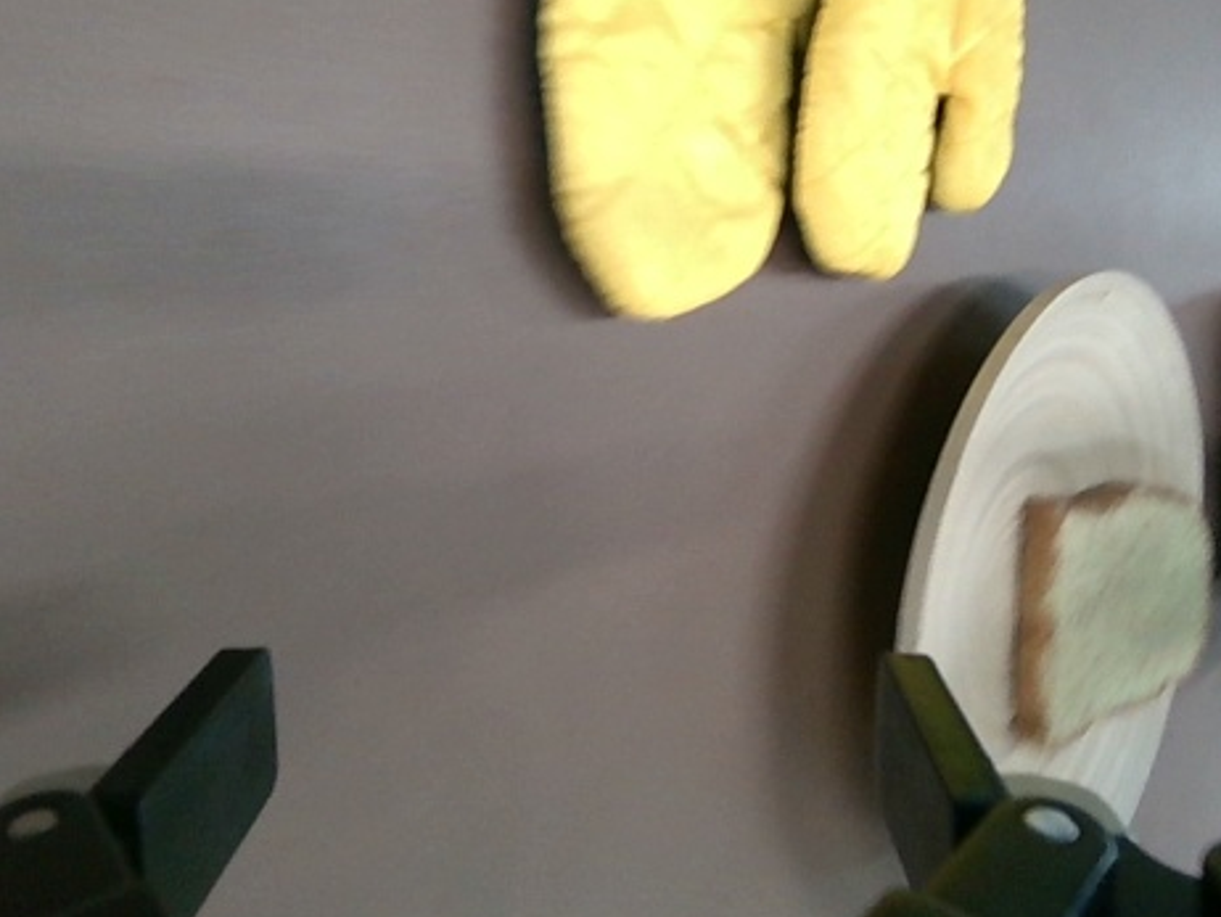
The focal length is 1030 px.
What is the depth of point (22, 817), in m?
0.104
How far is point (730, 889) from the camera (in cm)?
35.7
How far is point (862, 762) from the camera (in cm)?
41.3
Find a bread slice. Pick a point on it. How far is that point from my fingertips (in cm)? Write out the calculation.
Where the fingertips would meet: at (575, 713), depth: about 16.4 cm
Bread slice: at (1116, 558), depth: about 48.9 cm
Ahead = object depth - fingertip depth = 48.9 - 16.4 = 32.5 cm
Right of the fingertips: about 23.9 cm
Down from the fingertips: about 5.0 cm
Total distance = sqrt(ahead^2 + right^2 + down^2) = sqrt(32.5^2 + 23.9^2 + 5.0^2) = 40.7 cm
